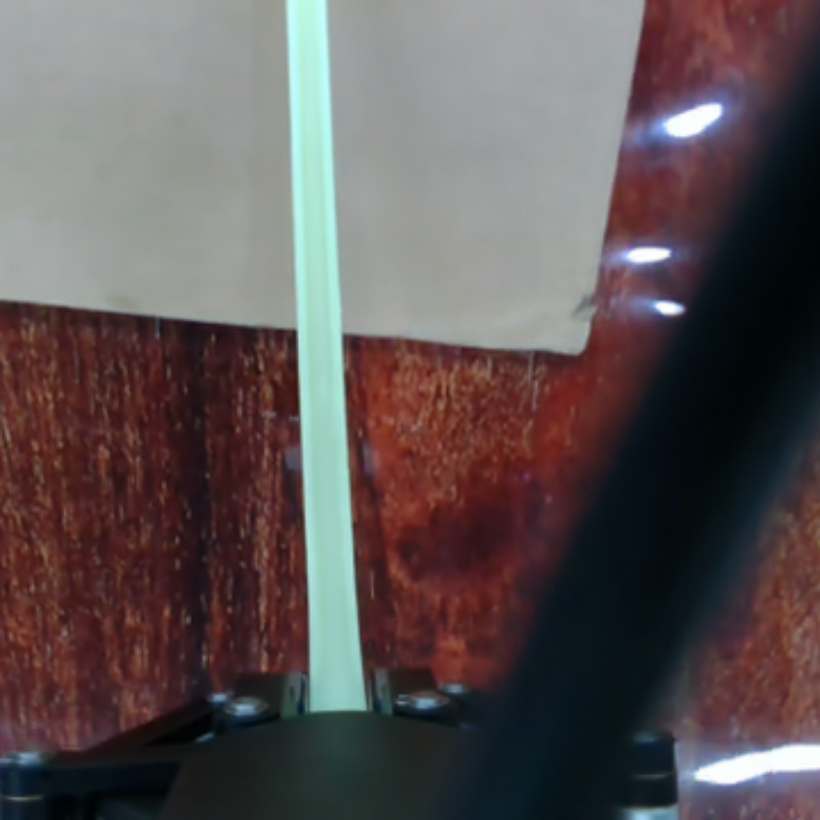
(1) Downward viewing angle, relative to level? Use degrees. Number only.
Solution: 74
